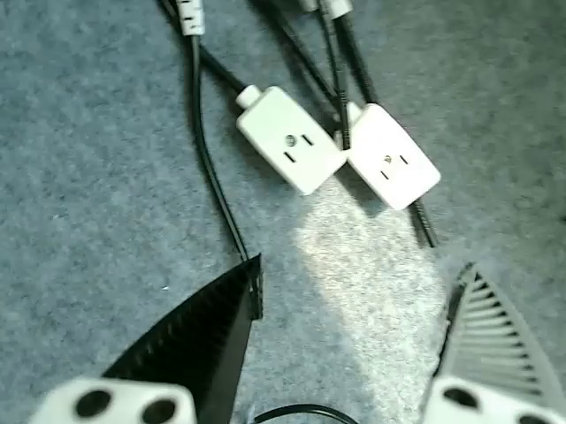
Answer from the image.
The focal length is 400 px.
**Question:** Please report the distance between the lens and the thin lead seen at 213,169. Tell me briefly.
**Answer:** It's roughly 0.214 m from the lens.

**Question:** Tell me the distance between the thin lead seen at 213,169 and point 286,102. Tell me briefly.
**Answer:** The distance is about 0.055 m.

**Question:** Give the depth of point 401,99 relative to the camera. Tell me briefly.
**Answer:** Around 0.211 m.

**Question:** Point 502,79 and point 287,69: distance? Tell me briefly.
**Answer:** 0.114 m or so.

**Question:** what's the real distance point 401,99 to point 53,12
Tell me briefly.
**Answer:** Roughly 0.176 m.

